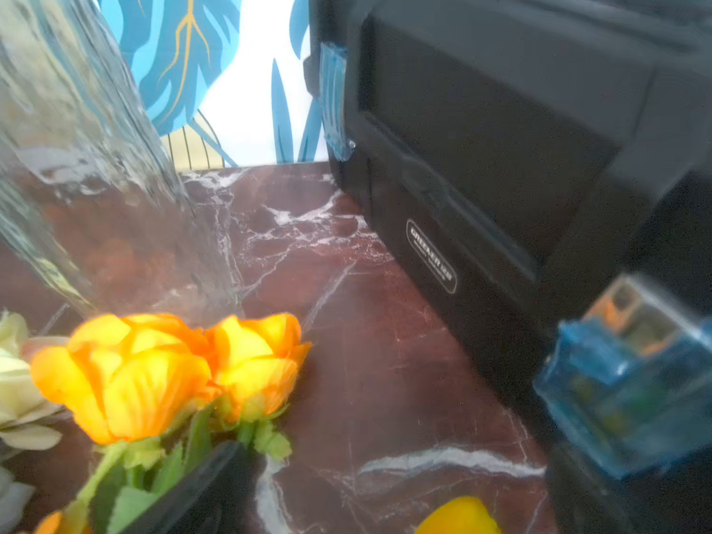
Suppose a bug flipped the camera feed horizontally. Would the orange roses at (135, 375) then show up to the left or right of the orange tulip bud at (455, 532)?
right

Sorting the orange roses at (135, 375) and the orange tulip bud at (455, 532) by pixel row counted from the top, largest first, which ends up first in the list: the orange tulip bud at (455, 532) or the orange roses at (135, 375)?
the orange tulip bud

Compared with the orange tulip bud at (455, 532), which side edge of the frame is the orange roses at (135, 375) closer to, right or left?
left

